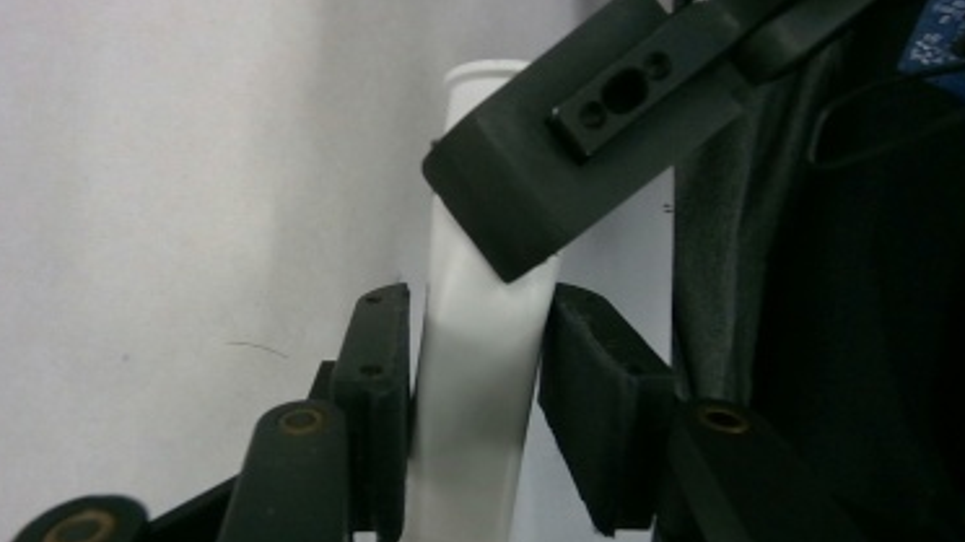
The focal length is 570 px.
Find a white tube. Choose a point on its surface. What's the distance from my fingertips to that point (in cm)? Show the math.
Where the fingertips would meet: pixel (478, 328), depth: about 11.4 cm
White tube: pixel (486, 312), depth: about 8.6 cm
Forward = object depth - fingertip depth = 8.6 - 11.4 = -2.8 cm
Right of the fingertips: about -0.1 cm
Down from the fingertips: about -0.4 cm
Straight-line distance = sqrt(forward^2 + right^2 + down^2) = sqrt((-2.8)^2 + (-0.1)^2 + (-0.4)^2) = 2.8 cm
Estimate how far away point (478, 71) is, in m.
0.099
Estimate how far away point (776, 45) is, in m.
0.068
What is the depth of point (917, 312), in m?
0.225
